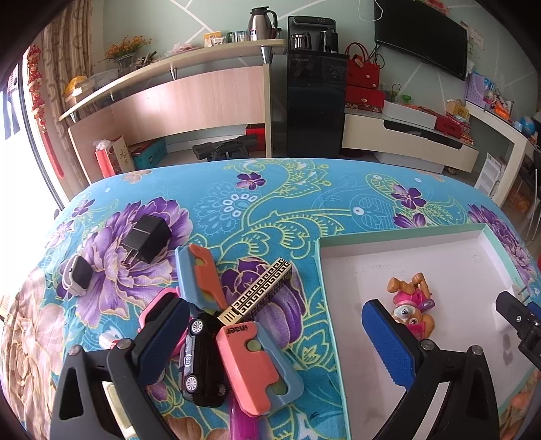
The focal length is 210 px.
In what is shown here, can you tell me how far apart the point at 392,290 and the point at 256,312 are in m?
0.114

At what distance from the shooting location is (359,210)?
251 millimetres

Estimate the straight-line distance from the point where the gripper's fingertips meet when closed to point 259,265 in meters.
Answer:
0.077

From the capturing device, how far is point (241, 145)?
95.3 centimetres

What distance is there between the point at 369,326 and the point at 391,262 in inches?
4.94

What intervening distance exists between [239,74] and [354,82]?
0.719 metres

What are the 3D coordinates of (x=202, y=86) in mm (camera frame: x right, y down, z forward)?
(-447, -943, 977)

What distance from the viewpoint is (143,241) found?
7.75 inches

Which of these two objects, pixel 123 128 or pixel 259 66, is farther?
pixel 123 128

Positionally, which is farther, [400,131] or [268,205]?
[400,131]

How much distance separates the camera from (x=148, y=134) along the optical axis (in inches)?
46.48

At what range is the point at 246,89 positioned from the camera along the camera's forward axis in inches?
39.92

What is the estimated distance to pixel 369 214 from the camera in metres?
0.247

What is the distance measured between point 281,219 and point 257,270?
0.234ft

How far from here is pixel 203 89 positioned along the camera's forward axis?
993 millimetres

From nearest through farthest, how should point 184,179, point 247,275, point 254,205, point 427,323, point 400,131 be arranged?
1. point 427,323
2. point 247,275
3. point 254,205
4. point 184,179
5. point 400,131

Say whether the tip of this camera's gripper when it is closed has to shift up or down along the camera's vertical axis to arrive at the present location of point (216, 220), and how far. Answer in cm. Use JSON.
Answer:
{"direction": "up", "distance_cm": 5.7}

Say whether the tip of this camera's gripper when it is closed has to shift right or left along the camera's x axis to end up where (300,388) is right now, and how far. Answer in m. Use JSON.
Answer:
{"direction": "right", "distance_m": 0.018}

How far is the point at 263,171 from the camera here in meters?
0.309

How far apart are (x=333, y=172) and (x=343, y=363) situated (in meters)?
0.268

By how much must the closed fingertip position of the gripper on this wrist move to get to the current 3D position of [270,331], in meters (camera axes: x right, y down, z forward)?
(-0.003, 0.042, 0.030)

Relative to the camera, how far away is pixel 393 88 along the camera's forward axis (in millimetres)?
1058

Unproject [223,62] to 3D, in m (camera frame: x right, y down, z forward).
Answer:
(-0.352, -1.209, 1.014)

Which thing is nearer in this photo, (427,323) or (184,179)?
(427,323)

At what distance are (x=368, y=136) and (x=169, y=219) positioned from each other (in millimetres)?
1243

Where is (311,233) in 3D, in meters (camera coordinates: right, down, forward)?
(0.042, -0.006, 0.229)

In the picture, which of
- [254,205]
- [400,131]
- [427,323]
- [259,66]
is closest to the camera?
[427,323]
